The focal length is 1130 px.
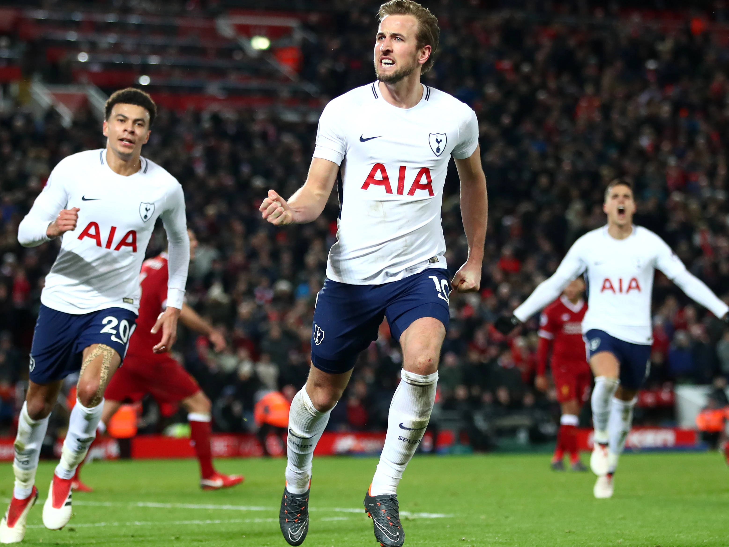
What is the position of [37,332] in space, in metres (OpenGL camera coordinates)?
(-2.25, -0.40, -7.83)

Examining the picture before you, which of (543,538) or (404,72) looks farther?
(543,538)

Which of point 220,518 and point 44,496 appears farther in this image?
point 44,496

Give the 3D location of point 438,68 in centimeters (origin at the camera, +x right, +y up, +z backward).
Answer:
(203, 561, -3073)

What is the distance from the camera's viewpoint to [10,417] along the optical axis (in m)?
18.8

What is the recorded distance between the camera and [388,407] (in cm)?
1942

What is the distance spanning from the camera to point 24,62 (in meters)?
30.2

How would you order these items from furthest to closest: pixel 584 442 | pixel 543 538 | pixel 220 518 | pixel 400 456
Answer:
pixel 584 442
pixel 220 518
pixel 543 538
pixel 400 456

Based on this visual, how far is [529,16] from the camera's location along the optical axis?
3735cm

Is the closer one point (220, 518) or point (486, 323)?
point (220, 518)

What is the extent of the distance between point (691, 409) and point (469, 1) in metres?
19.1

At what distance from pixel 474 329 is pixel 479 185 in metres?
16.2

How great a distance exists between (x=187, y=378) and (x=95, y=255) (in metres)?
4.30

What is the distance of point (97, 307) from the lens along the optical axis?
7.73 meters

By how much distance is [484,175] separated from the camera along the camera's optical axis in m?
6.63

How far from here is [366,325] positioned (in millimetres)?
6190

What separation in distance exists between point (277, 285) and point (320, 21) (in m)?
15.7

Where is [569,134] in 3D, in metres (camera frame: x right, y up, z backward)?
(5.45, 3.68, -29.75)

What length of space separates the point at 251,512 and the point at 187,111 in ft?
64.6

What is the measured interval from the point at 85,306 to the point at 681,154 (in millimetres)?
25395

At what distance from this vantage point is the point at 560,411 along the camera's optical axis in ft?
69.8

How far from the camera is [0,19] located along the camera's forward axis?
104 feet

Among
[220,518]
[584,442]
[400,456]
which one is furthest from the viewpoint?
[584,442]
